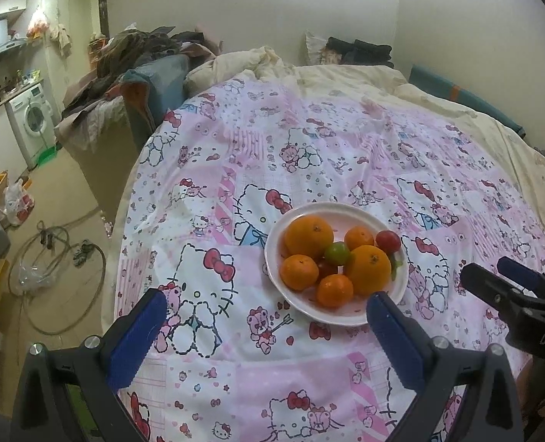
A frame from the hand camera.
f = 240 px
Operator: Depth comparison between the point at [215, 184] and the point at [81, 264]: which is farther?
a. the point at [215, 184]
b. the point at [81, 264]
Robot: b.
Operator: Can you estimate how far the point at [156, 281] is from the point at [276, 314]?
a. 5.9 inches
b. 15.5 inches
c. 9.5 inches
Robot: a.
Operator: What's the camera depth reading for the point at [446, 305]?
a. 18.6 inches
b. 5.4 inches
c. 34.5 inches
d. 10.0 inches
Robot: d.
Operator: From this vantage point, how far off is the point at [156, 281]?
a. 10.0 inches
b. 5.7 inches
Robot: a.
Operator: Out of the point at [229, 297] and the point at [139, 122], which one is the farther away?
a. the point at [229, 297]
b. the point at [139, 122]
Robot: b.
Operator: Quick one: depth of the point at [276, 314]?
a. 4.6 inches
b. 9.9 inches
Robot: b.
